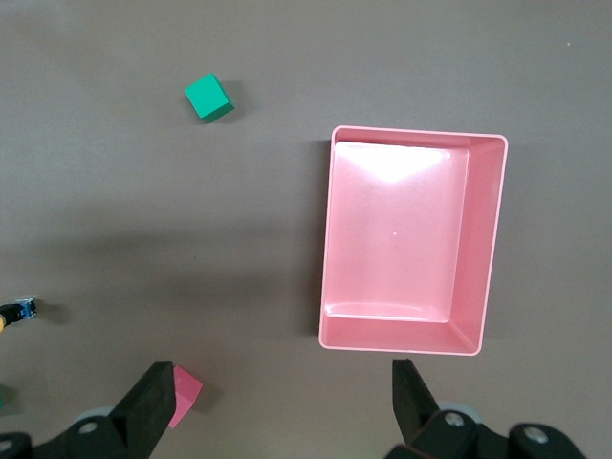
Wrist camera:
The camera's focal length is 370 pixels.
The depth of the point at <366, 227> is 620 mm.
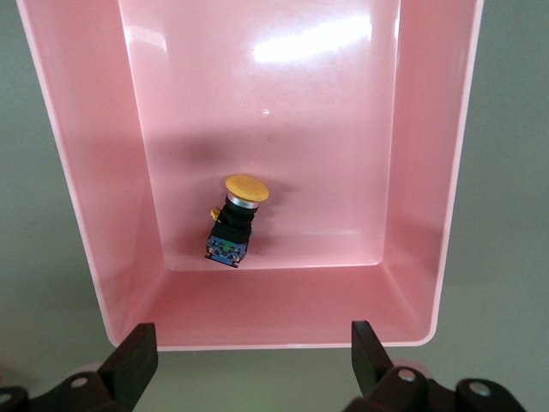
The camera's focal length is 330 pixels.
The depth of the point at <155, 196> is 316 mm.
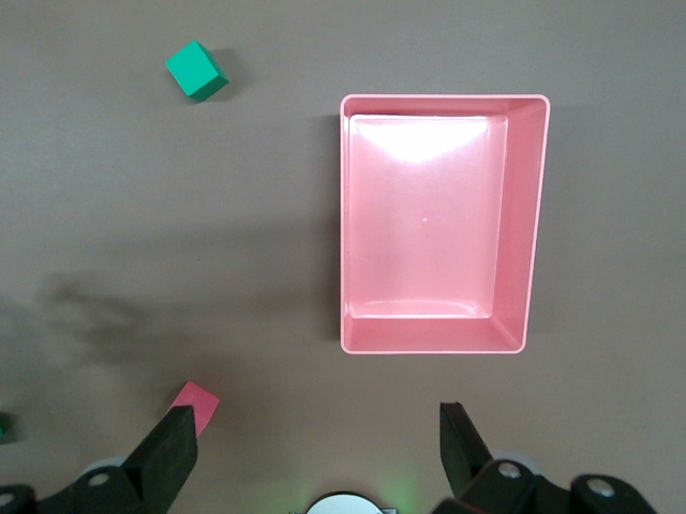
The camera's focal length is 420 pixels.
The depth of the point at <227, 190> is 594 mm.
